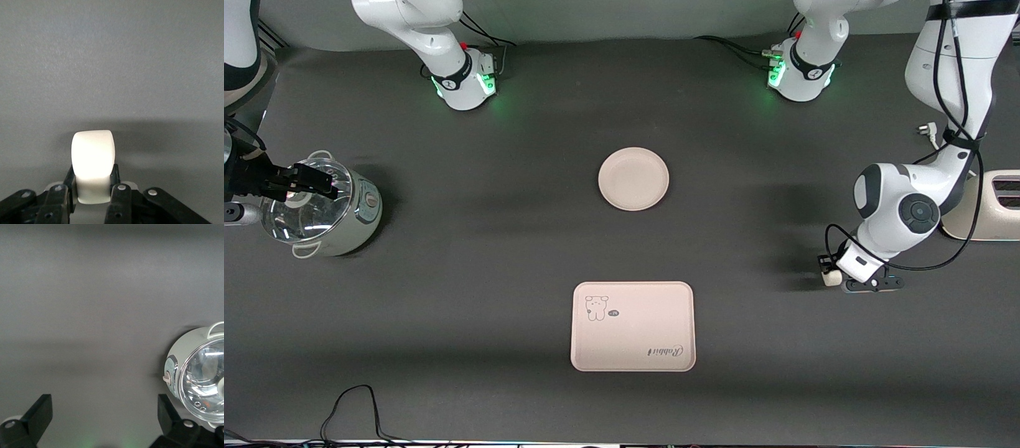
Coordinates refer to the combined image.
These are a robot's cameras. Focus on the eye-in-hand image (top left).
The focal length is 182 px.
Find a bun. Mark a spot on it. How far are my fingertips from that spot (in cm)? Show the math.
Where the fingertips would meet: at (95, 182), depth ≈ 16.4 cm
Bun: at (92, 163), depth ≈ 13.9 cm
Ahead = object depth - fingertip depth = 13.9 - 16.4 = -2.5 cm
Right of the fingertips ≈ -0.1 cm
Down from the fingertips ≈ -2.4 cm
Distance = √(ahead² + right² + down²) = √((-2.5)² + (-0.1)² + (-2.4)²) = 3.5 cm
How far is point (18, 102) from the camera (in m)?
0.175
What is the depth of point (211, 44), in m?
0.169
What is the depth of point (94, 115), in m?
0.176
